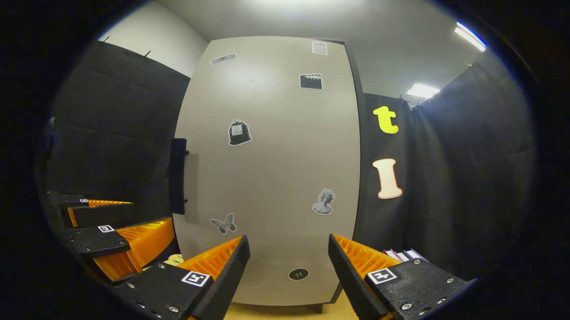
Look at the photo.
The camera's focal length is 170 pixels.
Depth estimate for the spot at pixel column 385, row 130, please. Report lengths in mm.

1018 millimeters

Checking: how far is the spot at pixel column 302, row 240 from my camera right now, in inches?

9.6 inches

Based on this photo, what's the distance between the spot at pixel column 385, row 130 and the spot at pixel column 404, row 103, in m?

0.499 meters

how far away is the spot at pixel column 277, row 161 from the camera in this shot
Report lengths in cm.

26.0 centimeters

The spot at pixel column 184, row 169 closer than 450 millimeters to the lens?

yes

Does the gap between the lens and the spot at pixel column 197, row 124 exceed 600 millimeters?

no

